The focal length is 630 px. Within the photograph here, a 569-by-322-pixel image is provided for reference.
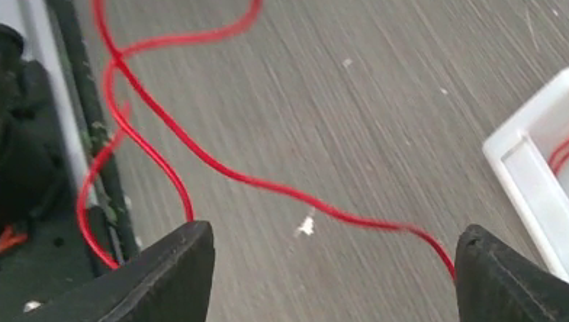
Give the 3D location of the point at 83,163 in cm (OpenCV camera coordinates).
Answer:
(-13.1, 0.1, 42.6)

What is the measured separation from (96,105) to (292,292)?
198 millimetres

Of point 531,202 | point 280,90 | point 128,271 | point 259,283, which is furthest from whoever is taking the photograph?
point 280,90

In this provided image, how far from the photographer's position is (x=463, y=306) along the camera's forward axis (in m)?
0.133

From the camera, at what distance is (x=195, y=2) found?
48.0 centimetres

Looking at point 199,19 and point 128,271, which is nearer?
point 128,271

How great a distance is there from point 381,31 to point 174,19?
0.154 m

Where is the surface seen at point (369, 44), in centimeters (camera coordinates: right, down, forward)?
(6.0, -8.1, 43.4)

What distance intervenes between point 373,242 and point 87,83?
9.39 inches

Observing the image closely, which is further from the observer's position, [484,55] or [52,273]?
[484,55]

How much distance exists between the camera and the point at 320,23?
0.450m

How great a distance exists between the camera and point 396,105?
40.8 centimetres

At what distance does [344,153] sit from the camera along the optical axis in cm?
39.8

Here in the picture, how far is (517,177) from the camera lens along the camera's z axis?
331 millimetres

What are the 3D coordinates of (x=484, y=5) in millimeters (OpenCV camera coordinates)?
(142, -111, 433)

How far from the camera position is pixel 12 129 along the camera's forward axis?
0.369 meters

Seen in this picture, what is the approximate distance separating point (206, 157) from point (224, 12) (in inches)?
4.81

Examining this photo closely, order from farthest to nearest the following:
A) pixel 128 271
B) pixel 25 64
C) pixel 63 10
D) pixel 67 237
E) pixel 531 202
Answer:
pixel 63 10 > pixel 25 64 > pixel 67 237 > pixel 531 202 > pixel 128 271

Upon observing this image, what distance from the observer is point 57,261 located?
1.269ft

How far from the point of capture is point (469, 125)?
391 millimetres

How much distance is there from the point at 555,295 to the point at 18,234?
0.363m

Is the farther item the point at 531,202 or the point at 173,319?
the point at 531,202

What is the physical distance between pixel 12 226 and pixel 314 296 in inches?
7.42
